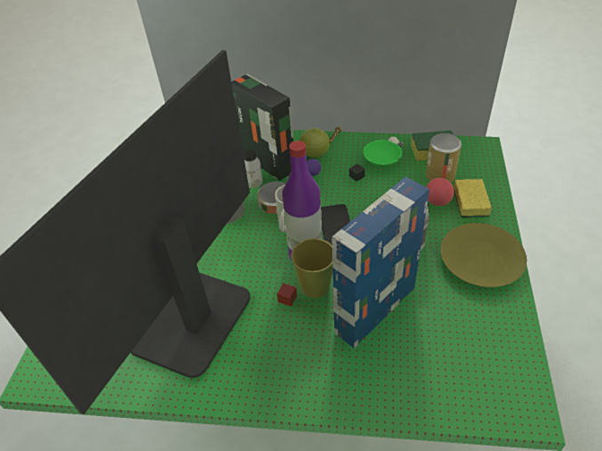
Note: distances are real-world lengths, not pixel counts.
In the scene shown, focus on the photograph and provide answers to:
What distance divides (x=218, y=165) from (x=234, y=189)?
3.83 inches

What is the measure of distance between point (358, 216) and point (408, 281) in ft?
0.85

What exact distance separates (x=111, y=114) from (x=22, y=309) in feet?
7.46

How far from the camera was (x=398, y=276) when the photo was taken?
3.398ft

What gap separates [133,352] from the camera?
106.5 centimetres

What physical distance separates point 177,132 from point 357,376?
538 mm

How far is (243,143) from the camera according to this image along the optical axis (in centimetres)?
144.0

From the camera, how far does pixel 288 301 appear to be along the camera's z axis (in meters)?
1.12

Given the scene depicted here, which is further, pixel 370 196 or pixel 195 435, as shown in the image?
pixel 195 435

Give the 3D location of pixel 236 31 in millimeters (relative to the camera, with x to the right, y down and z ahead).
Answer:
(-181, -550, 1565)

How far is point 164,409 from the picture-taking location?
99.0cm

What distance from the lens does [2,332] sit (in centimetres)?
190.3

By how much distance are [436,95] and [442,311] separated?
0.79 meters

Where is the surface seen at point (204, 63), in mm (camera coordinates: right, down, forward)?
(-287, -483, 1653)

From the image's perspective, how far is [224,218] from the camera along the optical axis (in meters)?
1.12

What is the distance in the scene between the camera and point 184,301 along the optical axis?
100.5 centimetres

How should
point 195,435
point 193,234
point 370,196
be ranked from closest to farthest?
1. point 193,234
2. point 370,196
3. point 195,435

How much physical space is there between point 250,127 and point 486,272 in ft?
2.16

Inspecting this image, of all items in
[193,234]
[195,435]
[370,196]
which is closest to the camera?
[193,234]

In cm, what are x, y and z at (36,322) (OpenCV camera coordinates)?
(-33.7, 12.4, 71.7)

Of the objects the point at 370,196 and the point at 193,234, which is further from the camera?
the point at 370,196

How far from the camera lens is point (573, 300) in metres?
1.85
